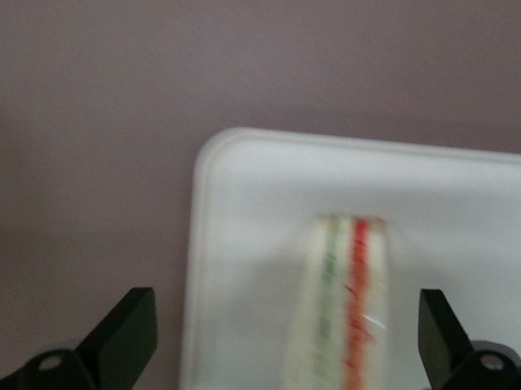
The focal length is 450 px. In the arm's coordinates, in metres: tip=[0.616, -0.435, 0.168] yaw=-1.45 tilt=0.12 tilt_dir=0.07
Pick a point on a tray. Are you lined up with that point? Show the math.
Tray: at (506, 249)
Going straight down, the gripper lands at: (305, 213)
Offset right in the image ~ 0.147 m
Offset up in the image ~ -0.029 m
Image right, in the arm's axes = (cos(yaw), sin(yaw)) = (cos(-1.45), sin(-1.45)) = (0.121, -0.993)
Image up, in the arm's axes = (-sin(yaw), cos(yaw)) = (0.993, 0.121)
Move = offset right * image right + offset up * image up = 0.147 * (0.121, -0.993) + (-0.029) * (0.993, 0.121) = (-0.011, -0.149) m
New position = tip + move = (0.616, -0.435) + (-0.011, -0.149) = (0.605, -0.584) m
Length of the move = sqrt((-0.011)**2 + (-0.149)**2) = 0.149 m
Lined up (within 0.02 m)? 0.149 >= 0.02, so no
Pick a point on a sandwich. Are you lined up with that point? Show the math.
Sandwich: at (337, 324)
Going straight down, the gripper lands at: (305, 213)
Offset right in the image ~ 0.020 m
Offset up in the image ~ -0.058 m
Image right, in the arm's axes = (cos(yaw), sin(yaw)) = (cos(-1.45), sin(-1.45)) = (0.121, -0.993)
Image up, in the arm's axes = (-sin(yaw), cos(yaw)) = (0.993, 0.121)
Move = offset right * image right + offset up * image up = 0.020 * (0.121, -0.993) + (-0.058) * (0.993, 0.121) = (-0.055, -0.027) m
New position = tip + move = (0.616, -0.435) + (-0.055, -0.027) = (0.561, -0.462) m
Length of the move = sqrt((-0.055)**2 + (-0.027)**2) = 0.061 m
Lined up (within 0.02 m)? 0.061 >= 0.02, so no
